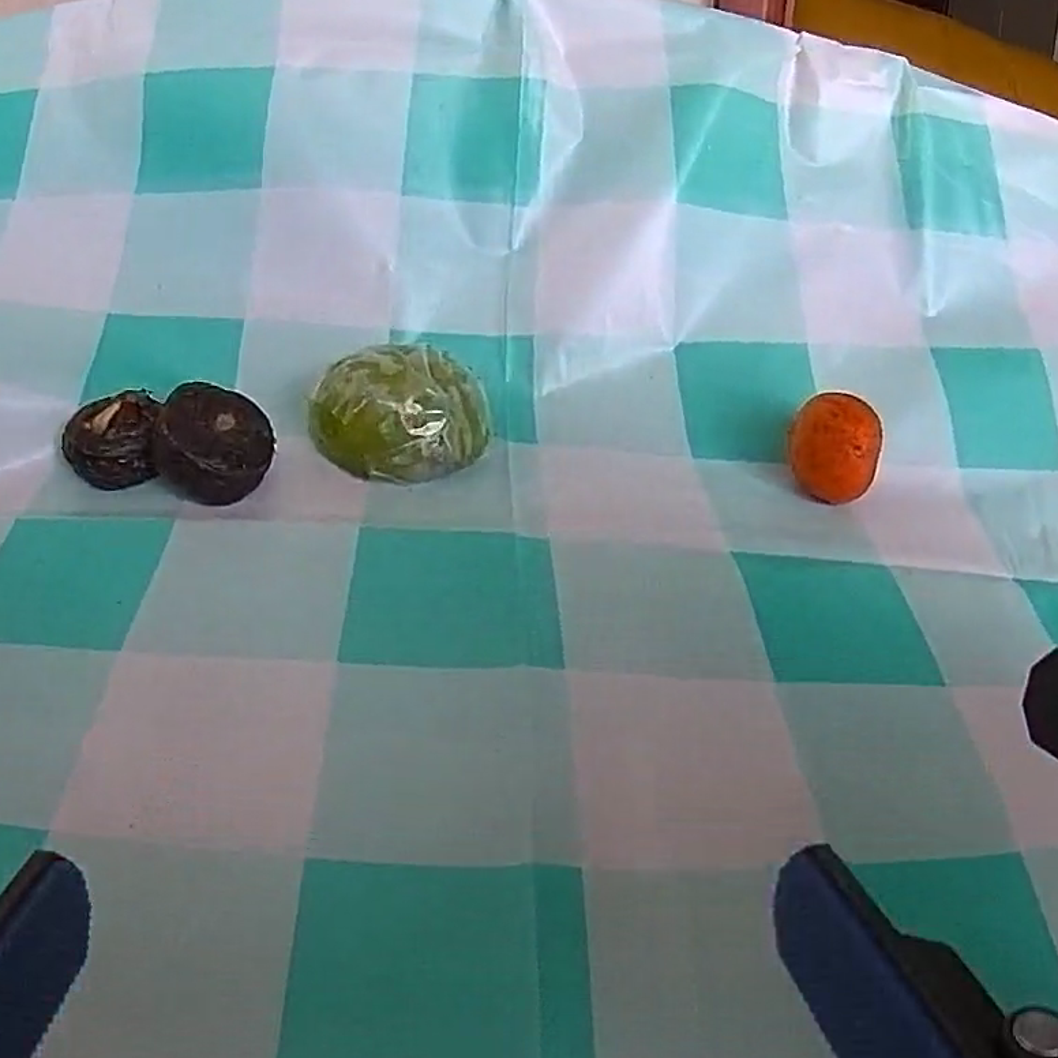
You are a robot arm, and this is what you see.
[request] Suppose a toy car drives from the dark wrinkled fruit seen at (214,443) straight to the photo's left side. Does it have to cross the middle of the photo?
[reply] no
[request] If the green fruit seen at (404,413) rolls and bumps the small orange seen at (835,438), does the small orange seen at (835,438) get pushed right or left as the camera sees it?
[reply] right
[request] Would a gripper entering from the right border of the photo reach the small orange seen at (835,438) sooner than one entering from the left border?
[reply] yes
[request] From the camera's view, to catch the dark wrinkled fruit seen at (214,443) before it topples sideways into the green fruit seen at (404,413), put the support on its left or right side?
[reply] right
